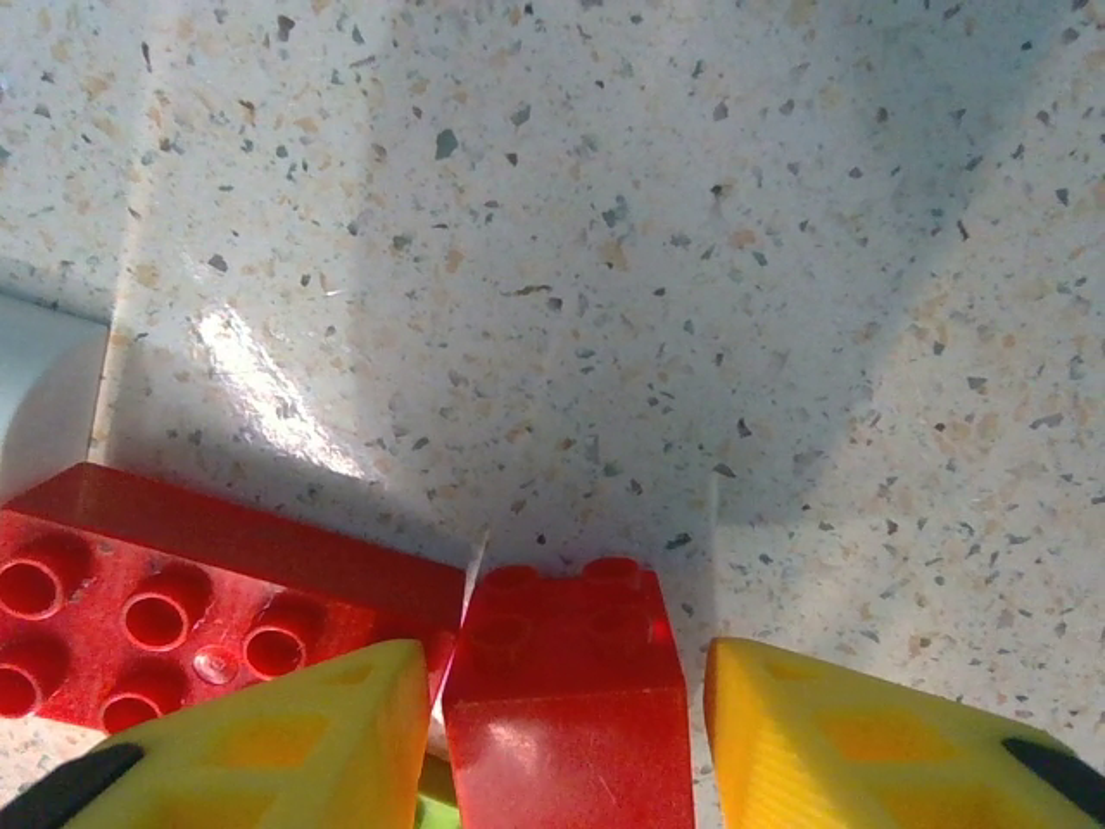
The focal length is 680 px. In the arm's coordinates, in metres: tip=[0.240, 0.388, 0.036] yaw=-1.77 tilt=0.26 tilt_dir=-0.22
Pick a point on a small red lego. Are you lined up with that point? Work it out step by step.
Small red lego: at (561, 691)
Going straight down, the gripper lands at: (565, 672)
Gap right in the image ≈ 0.000 m
Gap up in the image ≈ 0.002 m
Image right, in the arm's axes = (cos(yaw), sin(yaw)) = (cos(-1.77), sin(-1.77)) = (-0.198, -0.980)
Image up, in the arm's axes = (-sin(yaw), cos(yaw)) = (0.980, -0.198)
Move = gap right × image right + gap up × image up = 0.000 × (-0.198, -0.980) + 0.002 × (0.980, -0.198) = (0.002, 0.000) m
New position = tip + move = (0.240, 0.388) + (0.002, 0.000) = (0.242, 0.388) m
Distance to move = √(0.002² + 0.000²) = 0.002 m
Lined up (within 0.02 m)? 0.002 < 0.02, so yes
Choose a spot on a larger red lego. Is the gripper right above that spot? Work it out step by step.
Larger red lego: at (157, 605)
Going straight down, the gripper lands at: (565, 672)
Gap right in the image ≈ -0.061 m
Gap up in the image ≈ 0.007 m
Image right, in the arm's axes = (cos(yaw), sin(yaw)) = (cos(-1.77), sin(-1.77)) = (-0.198, -0.980)
Image up, in the arm's axes = (-sin(yaw), cos(yaw)) = (0.980, -0.198)
Move = gap right × image right + gap up × image up = -0.061 × (-0.198, -0.980) + 0.007 × (0.980, -0.198) = (0.019, 0.058) m
New position = tip + move = (0.240, 0.388) + (0.019, 0.058) = (0.259, 0.446) m
Distance to move = √(0.019² + 0.058²) = 0.061 m
Lined up (within 0.02 m)? 0.061 ≥ 0.02, so no
